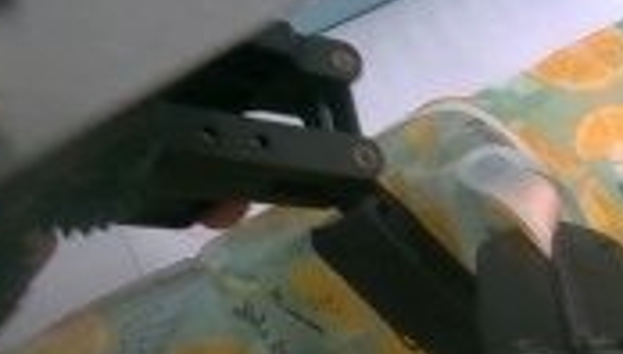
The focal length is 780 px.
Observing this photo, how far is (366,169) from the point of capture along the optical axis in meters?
0.16

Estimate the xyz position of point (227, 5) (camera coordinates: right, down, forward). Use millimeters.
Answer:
(-11, -23, 113)

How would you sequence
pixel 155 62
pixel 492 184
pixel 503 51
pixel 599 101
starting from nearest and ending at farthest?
pixel 155 62 < pixel 492 184 < pixel 599 101 < pixel 503 51

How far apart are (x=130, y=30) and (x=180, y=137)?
39mm

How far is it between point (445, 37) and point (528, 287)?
0.821 ft

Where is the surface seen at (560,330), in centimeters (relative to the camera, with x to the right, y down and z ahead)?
(2.7, 1.7, 8.2)

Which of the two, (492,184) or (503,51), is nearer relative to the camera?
(492,184)

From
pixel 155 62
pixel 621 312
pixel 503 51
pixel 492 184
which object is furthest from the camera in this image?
pixel 503 51

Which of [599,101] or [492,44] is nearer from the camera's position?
[599,101]

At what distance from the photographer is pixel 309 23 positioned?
0.34 metres

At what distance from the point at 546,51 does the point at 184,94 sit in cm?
19.6

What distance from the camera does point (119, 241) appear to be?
29.6cm

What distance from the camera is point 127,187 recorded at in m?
0.14

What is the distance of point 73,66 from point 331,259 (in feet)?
0.27

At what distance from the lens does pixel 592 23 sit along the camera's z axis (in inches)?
12.66

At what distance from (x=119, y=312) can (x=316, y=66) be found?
10.3 centimetres

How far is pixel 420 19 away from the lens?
1.124ft

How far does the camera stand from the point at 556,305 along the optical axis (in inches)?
3.49

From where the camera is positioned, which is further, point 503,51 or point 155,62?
point 503,51

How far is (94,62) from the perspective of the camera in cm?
10.5

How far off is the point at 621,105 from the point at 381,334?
0.13 meters

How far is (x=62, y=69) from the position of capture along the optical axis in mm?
103

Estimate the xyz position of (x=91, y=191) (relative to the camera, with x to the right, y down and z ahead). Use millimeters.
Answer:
(-37, 3, 145)
